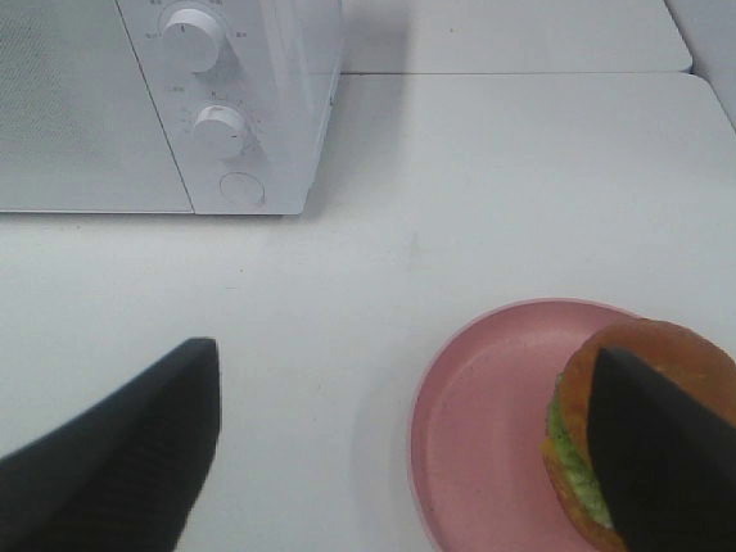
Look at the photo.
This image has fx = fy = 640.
the numbered dial @ <193, 31> side-to-side offset from the gripper axis	12.8 centimeters to the left
the burger side-to-side offset from the gripper axis	14.3 centimeters to the right
the pink plate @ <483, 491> side-to-side offset from the gripper axis	4.6 centimeters to the right
Hand cam up/down from the gripper's centerline for the numbered dial @ <193, 31>	Up
the numbered dial @ <193, 31> forward offset from fingertips along the approach axis	31.5 centimeters
EE-frame vertical error the pink plate	21.2 centimeters down
approach-axis distance from the gripper tips to the pink plate	19.6 centimeters
